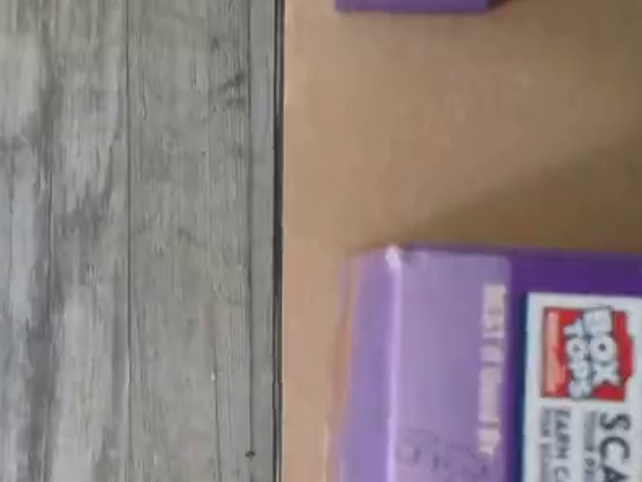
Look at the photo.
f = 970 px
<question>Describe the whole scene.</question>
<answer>A purple box with a white and red Box Tops label lies on a plain tan surface, and part of another purple object shows at the top edge. To the left is a grey, weathered-looking wood-grain surface with dark lines between its planks.</answer>
<question>What's the depth to the tan shelf board at [472, 140] in millimetres? Roughly is fine. Answer in JSON.</question>
<answer>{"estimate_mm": 307}</answer>
<question>i need the depth for the spot at pixel [8, 4]
Report lengths in millimetres. Roughly is fine. Answer in JSON.</question>
<answer>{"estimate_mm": 378}</answer>
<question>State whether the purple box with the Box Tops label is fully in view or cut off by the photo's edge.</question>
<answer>It is cut off by the edge of the photo.</answer>
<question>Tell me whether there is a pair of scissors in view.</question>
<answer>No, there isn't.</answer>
